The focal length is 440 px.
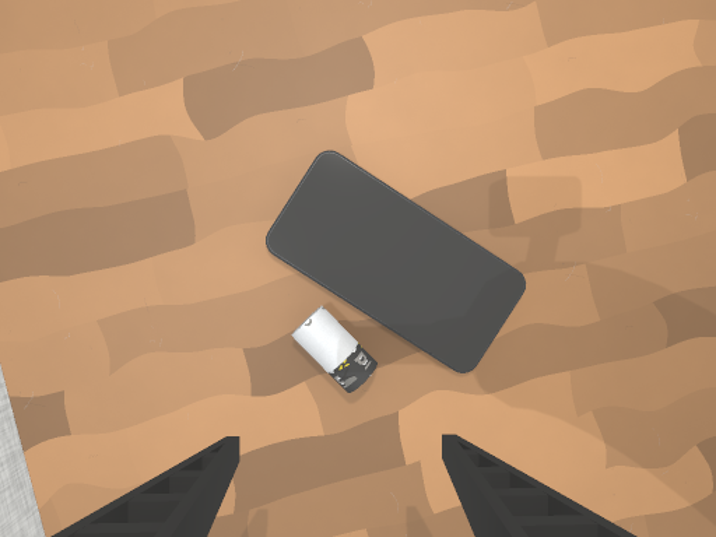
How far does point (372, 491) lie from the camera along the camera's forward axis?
0.941 ft

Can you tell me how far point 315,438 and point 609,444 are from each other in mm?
194

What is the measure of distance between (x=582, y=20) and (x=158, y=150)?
284 millimetres

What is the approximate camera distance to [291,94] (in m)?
0.279

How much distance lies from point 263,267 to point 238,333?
0.045 metres

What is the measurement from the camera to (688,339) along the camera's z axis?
11.44 inches

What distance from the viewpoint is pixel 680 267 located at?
289 millimetres

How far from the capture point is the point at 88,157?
27.6 centimetres

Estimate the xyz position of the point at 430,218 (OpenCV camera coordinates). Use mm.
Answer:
(45, -31, 275)

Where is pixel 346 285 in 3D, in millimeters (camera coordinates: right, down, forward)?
(-7, 11, 275)

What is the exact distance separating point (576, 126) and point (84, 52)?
31.7 cm

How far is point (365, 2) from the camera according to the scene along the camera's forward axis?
0.915 ft

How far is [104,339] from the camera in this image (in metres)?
0.279

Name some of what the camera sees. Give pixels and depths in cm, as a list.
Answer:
- phone [395,262]: 27.5 cm
- battery [334,350]: 25.8 cm

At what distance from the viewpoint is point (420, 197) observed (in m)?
0.283
